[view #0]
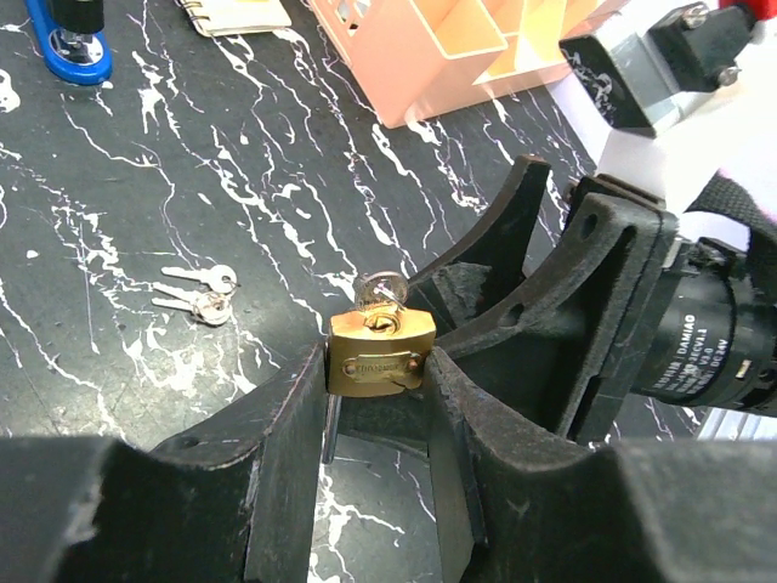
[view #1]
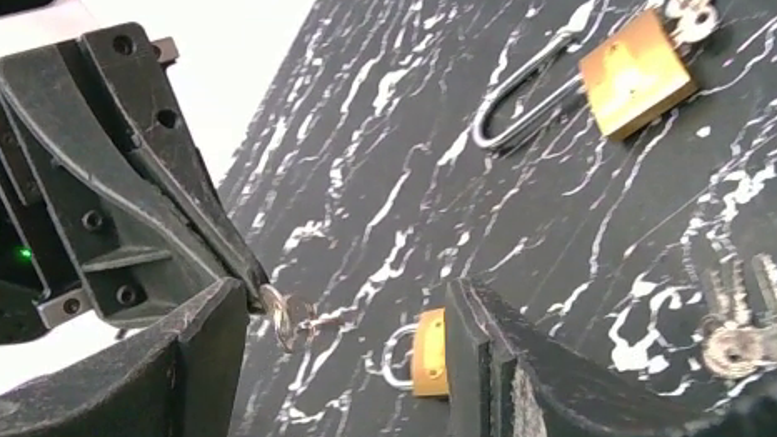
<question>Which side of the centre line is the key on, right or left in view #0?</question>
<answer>left</answer>
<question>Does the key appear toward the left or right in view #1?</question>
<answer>right</answer>
